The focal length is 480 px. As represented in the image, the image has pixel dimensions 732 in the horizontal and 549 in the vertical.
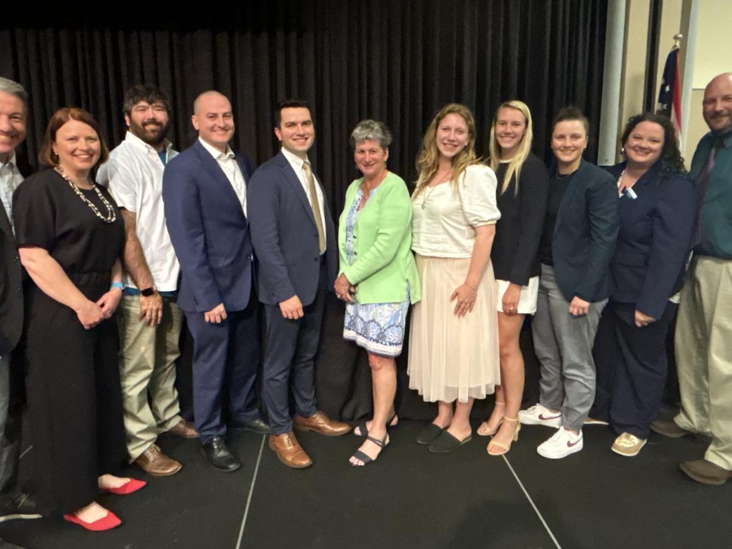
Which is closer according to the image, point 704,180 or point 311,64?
point 704,180

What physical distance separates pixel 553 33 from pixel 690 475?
259cm

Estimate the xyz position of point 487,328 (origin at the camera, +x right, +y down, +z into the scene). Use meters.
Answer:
(0.56, 0.24, 2.20)

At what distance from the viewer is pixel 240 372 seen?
2457 mm

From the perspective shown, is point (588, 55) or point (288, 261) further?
point (588, 55)

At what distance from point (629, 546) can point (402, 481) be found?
2.90ft

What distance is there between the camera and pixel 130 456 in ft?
7.25

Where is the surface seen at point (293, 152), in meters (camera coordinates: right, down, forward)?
(-0.32, -0.55, 2.12)

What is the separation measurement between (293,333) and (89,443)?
871mm

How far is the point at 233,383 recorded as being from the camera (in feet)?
8.18

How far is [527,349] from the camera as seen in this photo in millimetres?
2631

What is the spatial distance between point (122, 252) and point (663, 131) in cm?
232

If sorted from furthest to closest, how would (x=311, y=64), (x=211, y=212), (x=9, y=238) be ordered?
(x=311, y=64) > (x=211, y=212) > (x=9, y=238)

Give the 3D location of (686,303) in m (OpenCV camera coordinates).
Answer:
(1.55, 0.13, 2.32)

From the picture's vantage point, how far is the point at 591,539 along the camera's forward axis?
6.02ft

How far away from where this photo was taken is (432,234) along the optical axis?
2.14 meters

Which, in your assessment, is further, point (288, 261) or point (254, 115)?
point (254, 115)

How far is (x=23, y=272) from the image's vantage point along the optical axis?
1663 mm

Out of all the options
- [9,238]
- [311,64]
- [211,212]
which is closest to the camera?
[9,238]

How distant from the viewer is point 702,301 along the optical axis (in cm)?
216

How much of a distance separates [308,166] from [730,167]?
71.7 inches

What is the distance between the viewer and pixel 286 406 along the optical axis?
7.69 ft

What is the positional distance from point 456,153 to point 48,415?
1.86m
